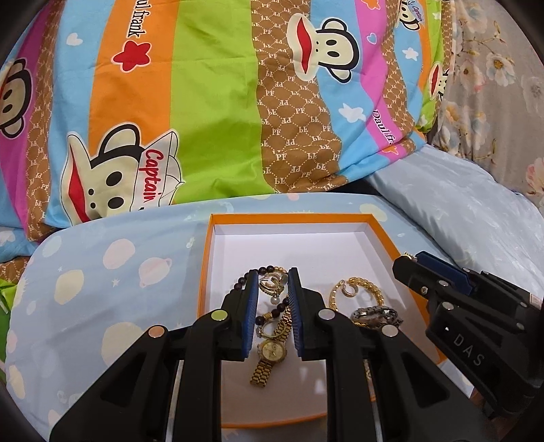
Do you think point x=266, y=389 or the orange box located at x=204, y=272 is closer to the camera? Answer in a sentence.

Between the orange box located at x=204, y=272 and point x=266, y=389, the nearer to the camera turns out to be point x=266, y=389.

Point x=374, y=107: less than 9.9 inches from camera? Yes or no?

No

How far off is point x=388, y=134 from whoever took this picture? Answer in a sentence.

In this image, the depth of point x=388, y=134 is roughly 17 inches.

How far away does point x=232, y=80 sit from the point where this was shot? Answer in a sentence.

In camera coordinates, point x=232, y=80 has a depth of 11 inches.

